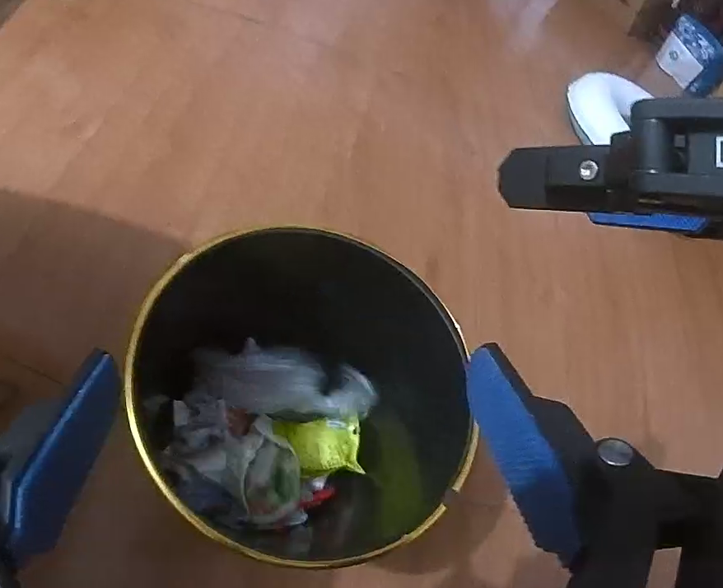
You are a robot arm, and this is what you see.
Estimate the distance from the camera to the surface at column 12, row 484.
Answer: 6.2 cm
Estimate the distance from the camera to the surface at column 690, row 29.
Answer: 159.6 cm
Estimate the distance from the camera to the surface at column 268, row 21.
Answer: 94.6 cm
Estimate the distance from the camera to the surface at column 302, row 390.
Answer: 50.7 cm
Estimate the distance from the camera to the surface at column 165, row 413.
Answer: 49.1 cm
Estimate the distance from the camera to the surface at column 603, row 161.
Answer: 12.2 cm
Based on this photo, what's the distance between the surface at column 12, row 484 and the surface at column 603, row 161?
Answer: 14.8 cm
